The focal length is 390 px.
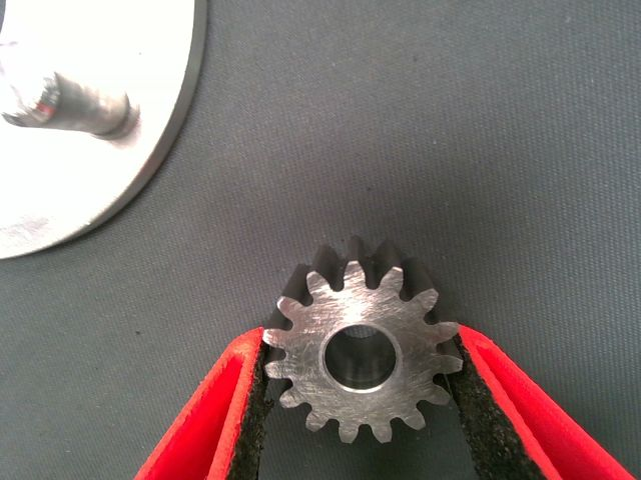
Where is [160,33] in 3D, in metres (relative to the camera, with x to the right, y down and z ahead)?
(-0.036, -0.048, 0.085)

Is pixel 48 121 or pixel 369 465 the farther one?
pixel 369 465

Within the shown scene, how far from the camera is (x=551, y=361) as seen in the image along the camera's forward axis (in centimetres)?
10.3

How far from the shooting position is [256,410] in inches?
2.95

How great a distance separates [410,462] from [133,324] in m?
0.090

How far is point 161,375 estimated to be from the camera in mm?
113

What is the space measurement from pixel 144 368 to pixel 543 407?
103mm

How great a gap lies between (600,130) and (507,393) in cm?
6.5

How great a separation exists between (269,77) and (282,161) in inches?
0.79

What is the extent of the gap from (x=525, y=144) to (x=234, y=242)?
7.6 cm

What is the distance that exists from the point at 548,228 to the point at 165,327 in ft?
0.347

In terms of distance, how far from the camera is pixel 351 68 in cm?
9.1

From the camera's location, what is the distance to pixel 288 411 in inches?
4.41

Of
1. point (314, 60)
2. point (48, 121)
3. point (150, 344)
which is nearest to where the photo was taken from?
point (48, 121)

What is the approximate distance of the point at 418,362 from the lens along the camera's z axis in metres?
0.080

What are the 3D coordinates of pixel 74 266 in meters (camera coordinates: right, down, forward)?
(-0.070, 0.005, 0.108)

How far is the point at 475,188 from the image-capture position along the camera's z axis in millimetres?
95

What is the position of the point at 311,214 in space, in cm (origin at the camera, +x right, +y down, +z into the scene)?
(-0.3, -0.8, 9.9)

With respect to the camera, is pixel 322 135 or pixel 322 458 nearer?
pixel 322 135

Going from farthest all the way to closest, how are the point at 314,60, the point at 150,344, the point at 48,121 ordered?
1. the point at 150,344
2. the point at 314,60
3. the point at 48,121

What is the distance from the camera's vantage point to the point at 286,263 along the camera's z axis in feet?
0.336

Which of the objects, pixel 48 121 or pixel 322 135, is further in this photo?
pixel 322 135

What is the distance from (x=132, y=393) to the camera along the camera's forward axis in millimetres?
116
